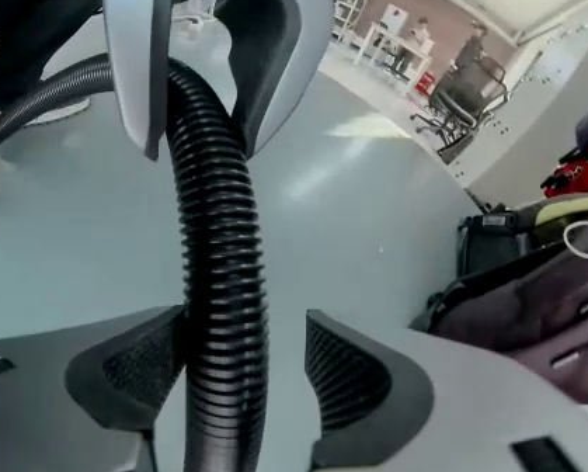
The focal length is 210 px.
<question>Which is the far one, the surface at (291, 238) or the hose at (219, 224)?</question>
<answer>The surface at (291, 238)</answer>
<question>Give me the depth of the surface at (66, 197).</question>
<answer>~203 millimetres</answer>
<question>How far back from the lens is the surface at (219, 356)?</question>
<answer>~76 millimetres</answer>
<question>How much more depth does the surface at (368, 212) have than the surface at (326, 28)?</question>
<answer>~423 millimetres</answer>
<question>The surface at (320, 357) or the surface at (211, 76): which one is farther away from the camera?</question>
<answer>The surface at (211, 76)</answer>
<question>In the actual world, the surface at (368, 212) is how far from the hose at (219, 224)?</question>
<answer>~465 millimetres</answer>
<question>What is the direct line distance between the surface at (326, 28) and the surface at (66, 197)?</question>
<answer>~384 millimetres</answer>
